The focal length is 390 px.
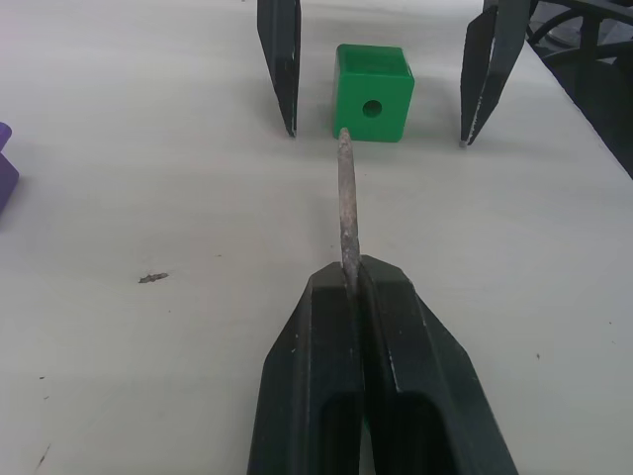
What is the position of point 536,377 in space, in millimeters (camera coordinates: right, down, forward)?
(54, 35, 95)

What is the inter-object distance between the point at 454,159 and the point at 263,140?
79mm

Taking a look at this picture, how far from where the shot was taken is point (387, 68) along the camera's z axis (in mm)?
148

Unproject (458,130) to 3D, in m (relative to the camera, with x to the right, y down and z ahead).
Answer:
(0.064, -0.048, 0.174)

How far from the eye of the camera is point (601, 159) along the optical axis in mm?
163

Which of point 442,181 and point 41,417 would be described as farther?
point 442,181

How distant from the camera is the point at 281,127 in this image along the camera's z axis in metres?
0.168

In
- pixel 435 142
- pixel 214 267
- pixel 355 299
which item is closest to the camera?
pixel 355 299

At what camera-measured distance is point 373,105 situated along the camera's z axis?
15.6cm

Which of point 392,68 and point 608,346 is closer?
point 608,346

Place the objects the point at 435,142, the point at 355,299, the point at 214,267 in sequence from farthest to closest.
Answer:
the point at 435,142 > the point at 214,267 > the point at 355,299

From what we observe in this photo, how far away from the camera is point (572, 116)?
18.8cm

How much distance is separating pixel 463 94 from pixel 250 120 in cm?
9.0

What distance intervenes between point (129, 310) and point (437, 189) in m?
0.110

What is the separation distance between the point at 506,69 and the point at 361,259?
0.104 metres

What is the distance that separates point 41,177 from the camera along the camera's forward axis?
0.139 meters

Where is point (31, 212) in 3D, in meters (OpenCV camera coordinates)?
(-0.095, -0.008, 0.128)

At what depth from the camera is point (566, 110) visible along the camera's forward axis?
0.191 m

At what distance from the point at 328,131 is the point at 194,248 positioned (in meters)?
0.081

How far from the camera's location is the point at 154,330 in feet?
0.332

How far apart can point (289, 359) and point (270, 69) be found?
0.120 m

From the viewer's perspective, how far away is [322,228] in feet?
0.412

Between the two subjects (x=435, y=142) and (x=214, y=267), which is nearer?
(x=214, y=267)
